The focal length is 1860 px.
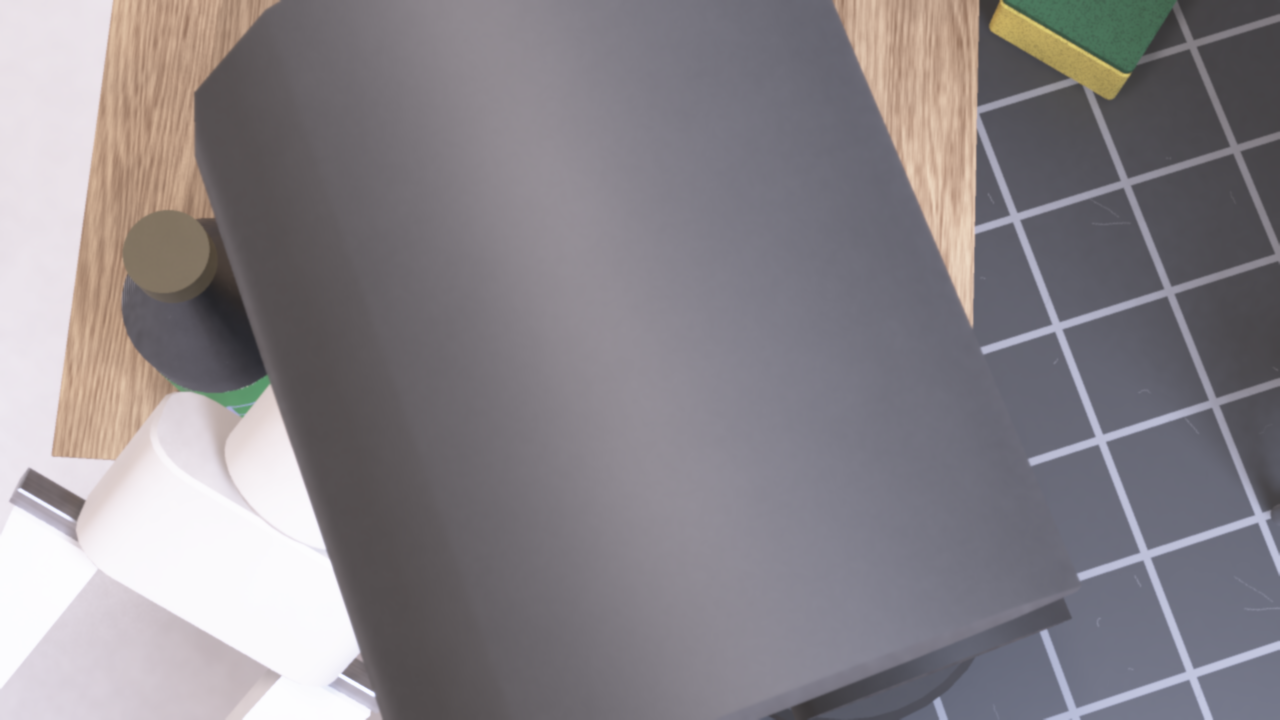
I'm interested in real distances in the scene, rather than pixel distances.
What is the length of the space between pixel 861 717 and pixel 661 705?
56.0 cm

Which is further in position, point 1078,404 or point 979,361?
point 1078,404

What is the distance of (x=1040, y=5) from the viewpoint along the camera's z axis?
33.30 inches

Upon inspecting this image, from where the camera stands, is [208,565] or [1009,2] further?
[1009,2]

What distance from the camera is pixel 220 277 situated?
665 millimetres

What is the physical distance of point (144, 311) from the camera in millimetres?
675

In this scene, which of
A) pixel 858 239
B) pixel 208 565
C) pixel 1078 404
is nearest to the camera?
pixel 858 239

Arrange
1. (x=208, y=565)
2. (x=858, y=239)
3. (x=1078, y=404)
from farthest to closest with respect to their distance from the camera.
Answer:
1. (x=1078, y=404)
2. (x=208, y=565)
3. (x=858, y=239)

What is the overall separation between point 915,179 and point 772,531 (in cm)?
64.9

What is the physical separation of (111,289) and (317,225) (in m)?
0.626

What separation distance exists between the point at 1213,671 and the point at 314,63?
65.6cm

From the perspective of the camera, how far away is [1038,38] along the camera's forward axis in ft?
2.825

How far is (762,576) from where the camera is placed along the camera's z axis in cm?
23.2

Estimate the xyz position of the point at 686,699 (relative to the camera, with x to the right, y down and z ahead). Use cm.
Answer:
(0.6, 4.2, 22.9)

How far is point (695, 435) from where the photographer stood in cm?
23.7

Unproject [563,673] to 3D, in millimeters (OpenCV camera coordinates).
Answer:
(-10, 40, 236)

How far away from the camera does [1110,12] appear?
0.845m

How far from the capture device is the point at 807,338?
0.800 feet

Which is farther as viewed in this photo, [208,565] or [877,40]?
[877,40]

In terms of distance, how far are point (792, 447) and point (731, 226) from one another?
3.1 cm

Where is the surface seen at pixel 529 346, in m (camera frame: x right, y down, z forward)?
(-0.014, -0.002, 0.241)

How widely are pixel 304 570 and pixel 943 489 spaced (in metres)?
0.314

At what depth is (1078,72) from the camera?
867 mm
